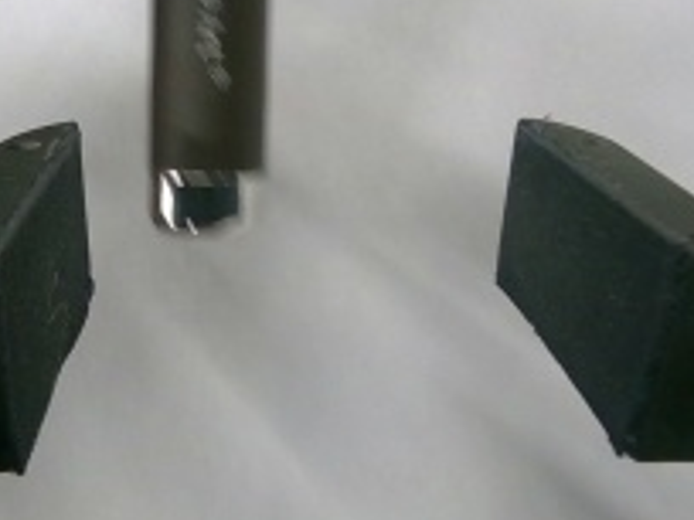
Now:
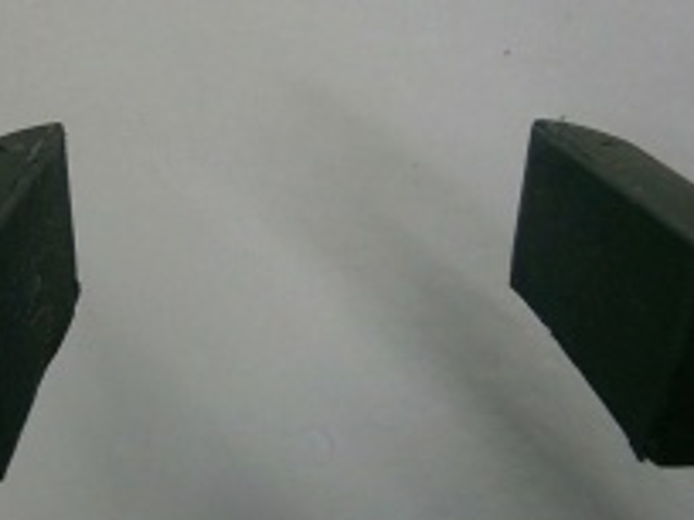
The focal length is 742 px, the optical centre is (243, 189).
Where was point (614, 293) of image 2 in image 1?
on the gripper
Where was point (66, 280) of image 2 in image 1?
on the gripper
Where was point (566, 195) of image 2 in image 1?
on the gripper
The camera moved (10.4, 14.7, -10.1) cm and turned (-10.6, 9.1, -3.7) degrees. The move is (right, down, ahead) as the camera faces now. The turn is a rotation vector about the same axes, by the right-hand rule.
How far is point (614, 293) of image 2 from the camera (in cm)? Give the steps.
Same point in image 1: it moves with the camera, so can't triangulate
Depth ≈ 8.3 cm
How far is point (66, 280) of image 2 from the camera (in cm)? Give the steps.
Same point in image 1: it moves with the camera, so can't triangulate
Depth ≈ 10.0 cm
